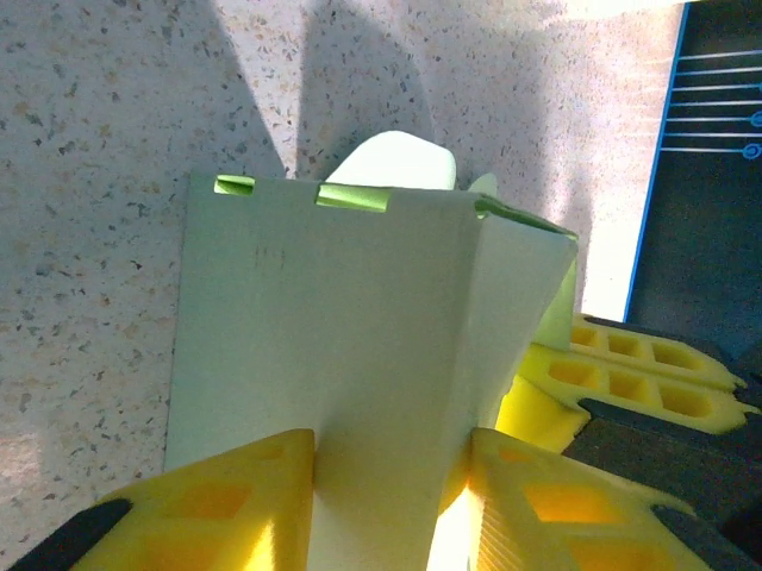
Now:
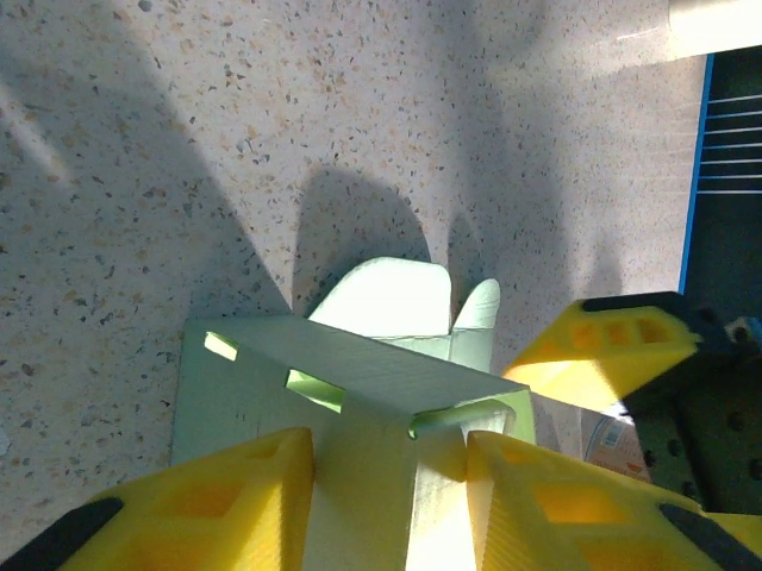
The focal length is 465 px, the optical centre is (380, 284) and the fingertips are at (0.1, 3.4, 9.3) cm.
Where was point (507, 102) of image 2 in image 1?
[505, 4]
